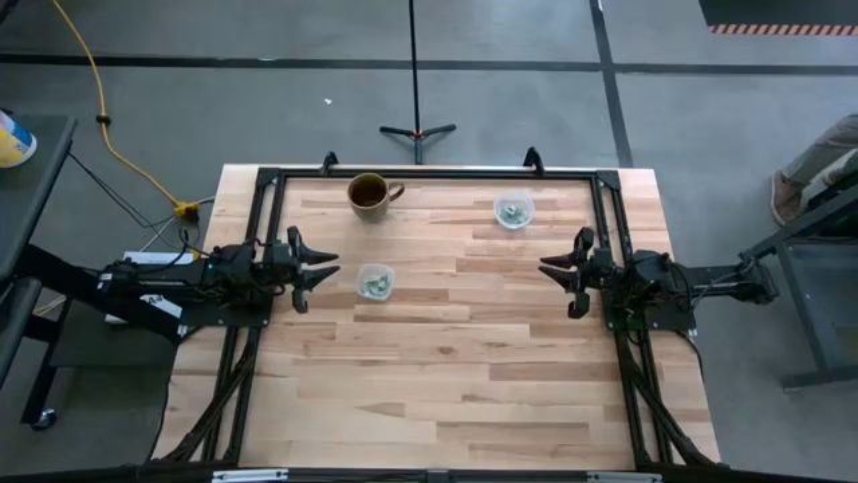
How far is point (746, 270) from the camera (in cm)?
86.5
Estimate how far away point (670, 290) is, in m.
0.842
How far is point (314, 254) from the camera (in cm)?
89.4
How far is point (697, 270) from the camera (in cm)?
86.8
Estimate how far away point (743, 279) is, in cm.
85.7
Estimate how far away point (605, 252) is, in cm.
81.4
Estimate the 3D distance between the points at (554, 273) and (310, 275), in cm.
49.6
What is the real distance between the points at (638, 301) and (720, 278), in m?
0.160
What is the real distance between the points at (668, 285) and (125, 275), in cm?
108.3
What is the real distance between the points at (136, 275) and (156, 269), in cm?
3.9
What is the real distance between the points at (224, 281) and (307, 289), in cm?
15.7
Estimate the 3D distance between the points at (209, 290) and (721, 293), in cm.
106.8
